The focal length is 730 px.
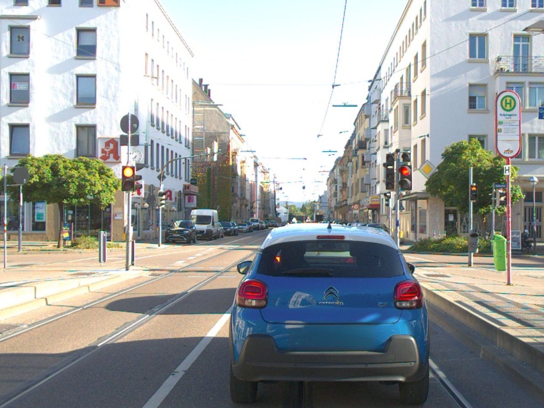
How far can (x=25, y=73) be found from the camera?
48937mm

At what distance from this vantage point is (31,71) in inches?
1924

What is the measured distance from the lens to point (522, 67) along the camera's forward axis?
49.9m

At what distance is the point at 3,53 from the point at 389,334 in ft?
158

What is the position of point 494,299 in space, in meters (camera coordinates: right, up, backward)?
(3.51, -1.43, -11.28)

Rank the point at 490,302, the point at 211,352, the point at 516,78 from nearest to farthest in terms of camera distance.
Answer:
the point at 211,352, the point at 490,302, the point at 516,78

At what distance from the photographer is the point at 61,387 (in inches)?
274

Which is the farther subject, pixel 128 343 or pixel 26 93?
pixel 26 93

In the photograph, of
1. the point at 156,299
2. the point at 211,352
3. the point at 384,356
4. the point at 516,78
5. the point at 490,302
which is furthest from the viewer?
the point at 516,78

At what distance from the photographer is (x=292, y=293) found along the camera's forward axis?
5.85 metres

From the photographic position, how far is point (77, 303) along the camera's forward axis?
1403cm

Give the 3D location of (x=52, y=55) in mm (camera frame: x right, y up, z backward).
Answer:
(-14247, 9207, -49122)

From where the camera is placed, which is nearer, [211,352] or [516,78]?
[211,352]

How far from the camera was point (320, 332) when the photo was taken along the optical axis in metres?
5.79

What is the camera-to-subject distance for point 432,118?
157ft

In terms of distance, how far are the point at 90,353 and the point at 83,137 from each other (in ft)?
139

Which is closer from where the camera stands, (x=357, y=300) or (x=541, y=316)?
(x=357, y=300)

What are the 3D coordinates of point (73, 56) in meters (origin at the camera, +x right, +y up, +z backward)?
(-12.90, 9.12, -49.04)

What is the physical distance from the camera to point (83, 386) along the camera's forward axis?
691 centimetres

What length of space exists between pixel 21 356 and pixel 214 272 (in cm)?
1364

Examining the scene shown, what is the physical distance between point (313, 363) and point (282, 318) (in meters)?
0.42

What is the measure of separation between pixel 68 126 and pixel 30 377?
43.4 metres

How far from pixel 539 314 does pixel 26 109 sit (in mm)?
44501
